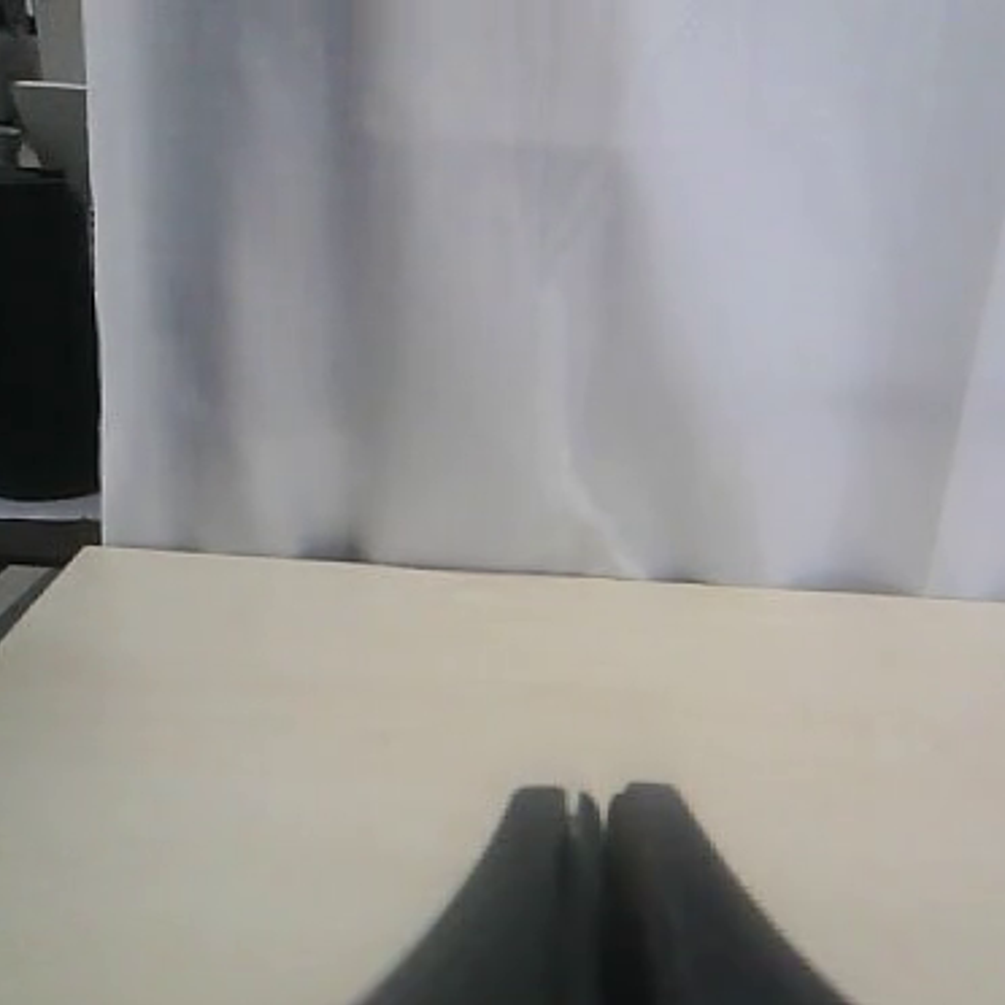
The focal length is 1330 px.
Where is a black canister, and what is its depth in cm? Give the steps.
Position in the image: (12, 222)
Opposite edges: (11, 169), (37, 498)
Apparent size = √((37 − 11)² + (498 − 169)²) = 330 px
Actual size ≈ 20.0 cm
Distance = focal length × actual size / apparent size = 1330 × 20.0 / 330 = 80.6 cm
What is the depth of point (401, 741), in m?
0.534
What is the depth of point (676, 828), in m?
0.107
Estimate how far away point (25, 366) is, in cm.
82.5
